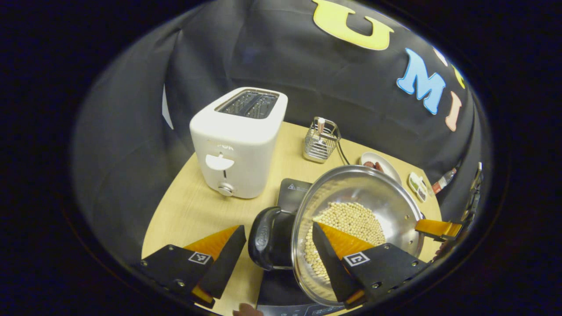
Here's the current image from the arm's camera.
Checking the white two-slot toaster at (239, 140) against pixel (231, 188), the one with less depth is the white two-slot toaster at (239, 140).
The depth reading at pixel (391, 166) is 46.4 centimeters.
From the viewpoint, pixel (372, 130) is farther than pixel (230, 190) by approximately 30.6 centimeters.
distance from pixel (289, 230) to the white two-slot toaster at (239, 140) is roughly 17.0 centimeters
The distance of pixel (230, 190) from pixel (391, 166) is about 61.1 centimeters.
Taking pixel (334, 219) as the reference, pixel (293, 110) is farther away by 30.4 centimeters.
